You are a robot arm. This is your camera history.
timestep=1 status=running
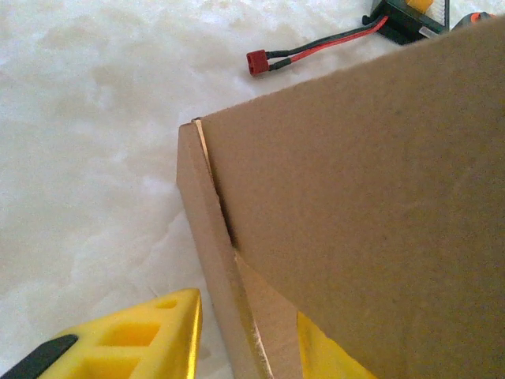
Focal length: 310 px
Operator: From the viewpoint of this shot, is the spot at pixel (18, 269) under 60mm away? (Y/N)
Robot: N
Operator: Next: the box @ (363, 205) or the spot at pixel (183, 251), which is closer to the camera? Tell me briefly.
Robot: The box @ (363, 205).
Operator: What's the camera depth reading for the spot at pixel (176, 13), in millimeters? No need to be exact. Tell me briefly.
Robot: The camera is 201mm from the spot at pixel (176, 13).
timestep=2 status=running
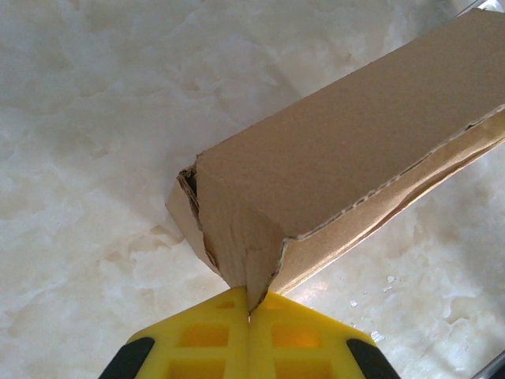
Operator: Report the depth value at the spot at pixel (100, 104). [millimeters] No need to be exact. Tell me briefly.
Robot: It's roughly 228mm from the lens.
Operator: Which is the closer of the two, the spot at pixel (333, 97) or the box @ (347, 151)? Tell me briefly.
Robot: Looks like the box @ (347, 151).
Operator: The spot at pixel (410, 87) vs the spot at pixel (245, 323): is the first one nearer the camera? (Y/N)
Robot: N
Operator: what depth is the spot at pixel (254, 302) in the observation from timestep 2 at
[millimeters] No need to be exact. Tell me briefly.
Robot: It's about 79mm away.
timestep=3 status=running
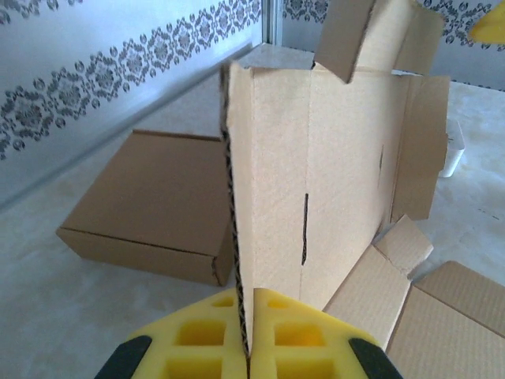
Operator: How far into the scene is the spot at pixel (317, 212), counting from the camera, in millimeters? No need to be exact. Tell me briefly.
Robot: The depth is 159mm.
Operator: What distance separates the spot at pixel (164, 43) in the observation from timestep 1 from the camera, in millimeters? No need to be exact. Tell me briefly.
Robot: About 188mm.
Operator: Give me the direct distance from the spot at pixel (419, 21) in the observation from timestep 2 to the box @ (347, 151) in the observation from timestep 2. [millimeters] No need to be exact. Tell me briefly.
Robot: Close to 335mm.
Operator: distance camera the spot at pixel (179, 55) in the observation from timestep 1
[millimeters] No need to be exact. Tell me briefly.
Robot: It's about 188mm away.
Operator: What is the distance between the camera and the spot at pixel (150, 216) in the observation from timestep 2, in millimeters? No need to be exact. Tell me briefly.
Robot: Close to 236mm.
